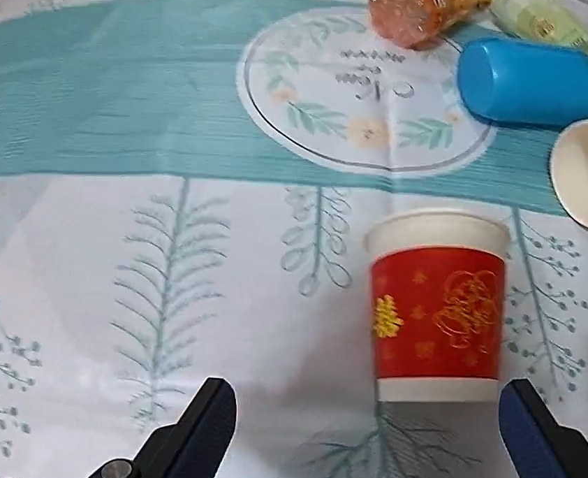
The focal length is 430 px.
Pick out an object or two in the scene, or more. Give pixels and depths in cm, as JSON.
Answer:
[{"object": "red paper cup", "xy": [438, 308], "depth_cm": 15.7}, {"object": "pale green bottle", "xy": [542, 15], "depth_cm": 30.5}, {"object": "blue plastic cup", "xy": [528, 81], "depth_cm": 25.1}, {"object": "orange bottle", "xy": [427, 1], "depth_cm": 28.2}]

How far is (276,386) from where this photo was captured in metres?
0.196

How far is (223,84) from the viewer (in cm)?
29.7

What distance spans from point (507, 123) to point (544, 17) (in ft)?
0.427

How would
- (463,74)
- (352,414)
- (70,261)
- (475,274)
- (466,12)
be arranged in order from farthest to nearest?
(466,12) → (463,74) → (70,261) → (352,414) → (475,274)

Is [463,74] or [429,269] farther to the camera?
[463,74]

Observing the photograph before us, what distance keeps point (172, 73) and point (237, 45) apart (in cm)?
5.8

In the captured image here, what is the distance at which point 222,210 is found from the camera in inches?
9.59

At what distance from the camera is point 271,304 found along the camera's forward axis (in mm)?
216

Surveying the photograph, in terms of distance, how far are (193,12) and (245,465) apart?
360mm

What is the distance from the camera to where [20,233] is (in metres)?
0.234

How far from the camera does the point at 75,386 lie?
19.2 cm

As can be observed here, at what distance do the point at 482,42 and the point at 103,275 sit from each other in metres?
0.284

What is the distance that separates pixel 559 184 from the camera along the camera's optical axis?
0.843 ft

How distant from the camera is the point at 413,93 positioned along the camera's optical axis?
11.77 inches

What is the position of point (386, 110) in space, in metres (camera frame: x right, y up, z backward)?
(0.063, 0.091, -0.289)

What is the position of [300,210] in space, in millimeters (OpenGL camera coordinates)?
(4, 16, -245)
